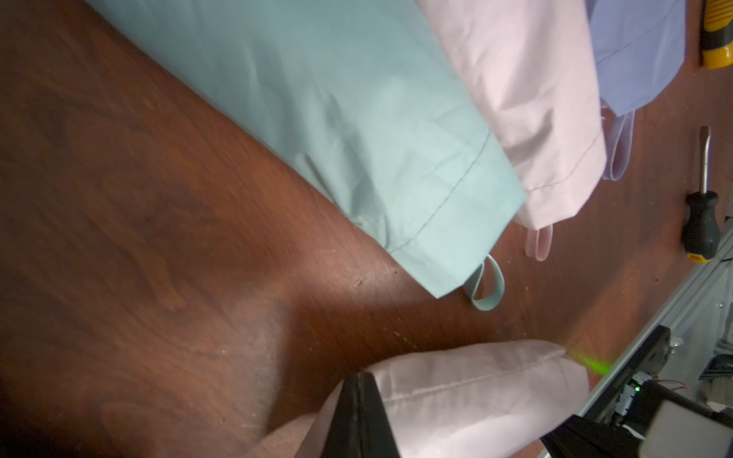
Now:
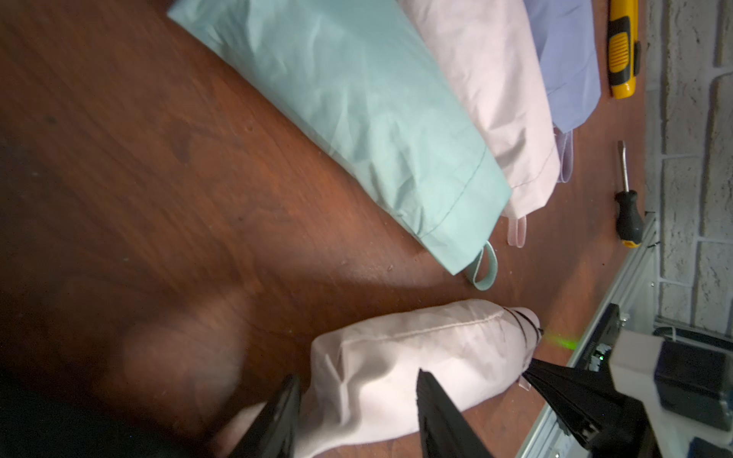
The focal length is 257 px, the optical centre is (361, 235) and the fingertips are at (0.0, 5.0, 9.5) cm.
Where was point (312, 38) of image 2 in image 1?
out of view
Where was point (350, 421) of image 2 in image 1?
out of view
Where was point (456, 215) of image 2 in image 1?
[438, 226]
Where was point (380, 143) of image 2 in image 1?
[315, 129]
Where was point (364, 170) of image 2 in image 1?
[303, 164]
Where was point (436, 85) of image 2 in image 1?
[409, 43]
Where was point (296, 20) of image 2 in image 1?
out of view
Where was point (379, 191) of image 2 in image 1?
[329, 192]
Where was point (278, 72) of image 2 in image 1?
[144, 22]
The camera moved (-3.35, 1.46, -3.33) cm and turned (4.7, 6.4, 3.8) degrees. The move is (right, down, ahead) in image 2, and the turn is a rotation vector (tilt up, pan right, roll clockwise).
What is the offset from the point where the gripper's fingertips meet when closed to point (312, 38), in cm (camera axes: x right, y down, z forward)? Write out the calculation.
Match in image 1: out of view, so can't triangulate
Estimated depth ≈ 9.1 cm
Right of the camera ≈ -1.7 cm
Down from the camera ≈ -6.5 cm
From the fingertips = (right, down, depth) - fingertips = (-1.7, -6.5, 9.1) - (0.0, 5.0, 9.5) = (-1.7, -11.5, -0.4) cm
Between the fingers? no
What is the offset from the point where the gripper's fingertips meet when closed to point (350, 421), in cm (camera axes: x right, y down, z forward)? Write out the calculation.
Match in image 1: out of view, so can't triangulate
Estimated depth ≈ 10.7 cm
Right of the camera ≈ -0.4 cm
Down from the camera ≈ 7.2 cm
From the fingertips = (right, down, depth) - fingertips = (-0.4, 7.2, 10.7) - (0.0, 5.0, 9.5) = (-0.4, 2.2, 1.2) cm
Between the fingers? no
